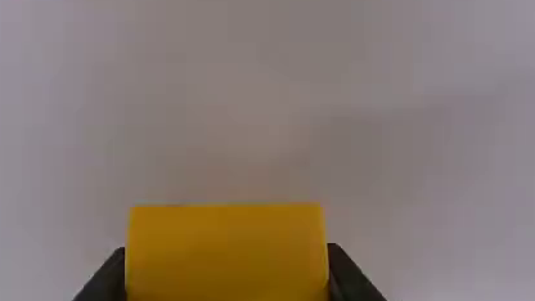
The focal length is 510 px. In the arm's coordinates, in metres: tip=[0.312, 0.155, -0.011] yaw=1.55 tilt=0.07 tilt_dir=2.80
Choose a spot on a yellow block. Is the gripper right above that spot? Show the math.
Yellow block: at (228, 283)
Going straight down, the gripper lands at: (232, 274)
Error right in the picture ≈ 0.000 m
Error up in the picture ≈ 0.009 m
Picture right, in the arm's axes = (cos(yaw), sin(yaw)) = (cos(1.55), sin(1.55)) = (0.021, 1.000)
Picture up, in the arm's axes = (-sin(yaw), cos(yaw)) = (-1.000, 0.021)
Move = error right × picture right + error up × picture up = 0.000 × (0.021, 1.000) + 0.009 × (-1.000, 0.021) = (-0.009, 0.000) m
Goal = tip + move = (0.312, 0.155) + (-0.009, 0.000) = (0.303, 0.155) m
Distance to move = √((-0.009)² + 0.000²) = 0.009 m
Lined up (within 0.02 m)? 0.009 < 0.02, so yes
